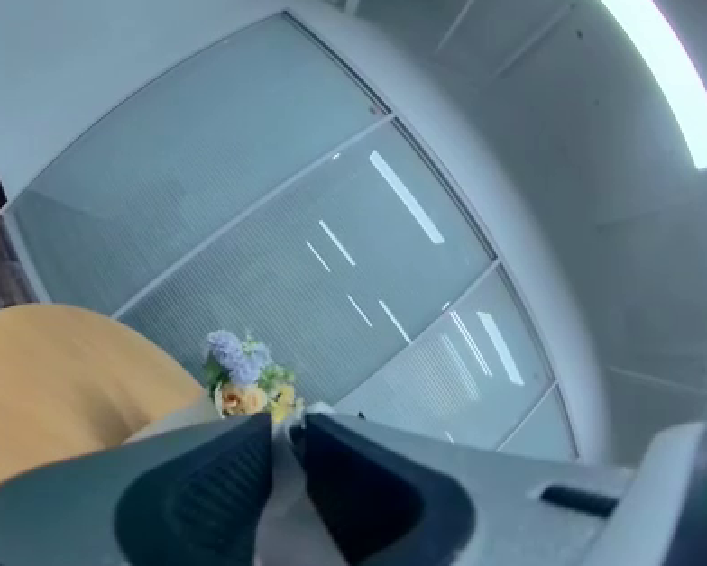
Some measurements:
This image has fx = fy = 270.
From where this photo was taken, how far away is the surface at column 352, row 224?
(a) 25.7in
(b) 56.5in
b
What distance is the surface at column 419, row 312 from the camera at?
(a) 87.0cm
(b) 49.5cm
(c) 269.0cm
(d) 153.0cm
d
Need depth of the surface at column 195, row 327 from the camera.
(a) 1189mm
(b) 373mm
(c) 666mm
a
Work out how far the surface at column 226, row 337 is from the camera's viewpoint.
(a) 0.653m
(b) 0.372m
b
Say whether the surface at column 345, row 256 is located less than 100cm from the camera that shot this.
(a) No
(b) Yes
a
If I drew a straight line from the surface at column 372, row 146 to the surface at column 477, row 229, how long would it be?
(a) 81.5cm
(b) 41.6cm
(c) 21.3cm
a
